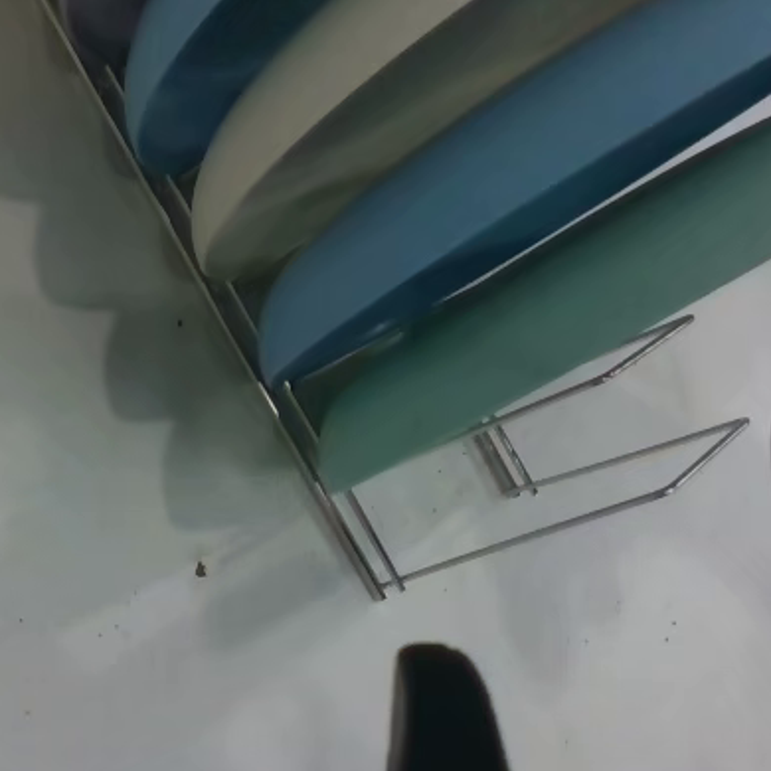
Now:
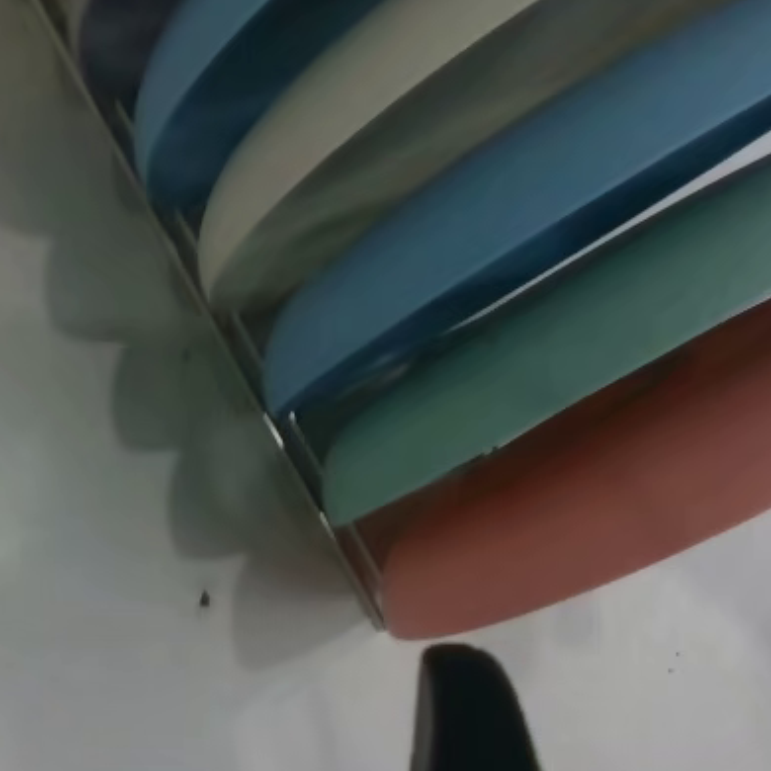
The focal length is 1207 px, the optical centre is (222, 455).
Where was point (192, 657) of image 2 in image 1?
[188, 629]
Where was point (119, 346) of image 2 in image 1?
[112, 315]
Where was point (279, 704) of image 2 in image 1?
[276, 676]
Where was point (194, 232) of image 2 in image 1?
[187, 197]
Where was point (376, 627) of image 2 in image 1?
[373, 597]
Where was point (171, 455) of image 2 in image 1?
[164, 426]
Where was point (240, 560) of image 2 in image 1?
[235, 531]
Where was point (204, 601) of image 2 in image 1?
[200, 573]
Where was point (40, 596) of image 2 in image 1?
[34, 569]
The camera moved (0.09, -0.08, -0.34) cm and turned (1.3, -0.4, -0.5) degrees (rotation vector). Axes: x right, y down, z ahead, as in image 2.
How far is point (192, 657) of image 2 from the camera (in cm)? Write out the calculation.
Match in image 1: (188, 629)
Lens distortion: small
Without the rotation = (188, 629) rotated by (-1.3, 0.4, 0.5) degrees = (195, 657)
Disparity in x = 195 - 192 = 3 px, too small to triangulate
Depth by eye ~ 32.7 cm
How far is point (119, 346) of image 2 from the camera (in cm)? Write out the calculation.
Match in image 1: (112, 315)
Lens distortion: small
Without the rotation = (112, 315) rotated by (-1.3, 0.4, 0.5) degrees = (122, 342)
Disparity in y = 342 - 346 = -4 px, too small to triangulate
Depth by eye ~ 34.1 cm
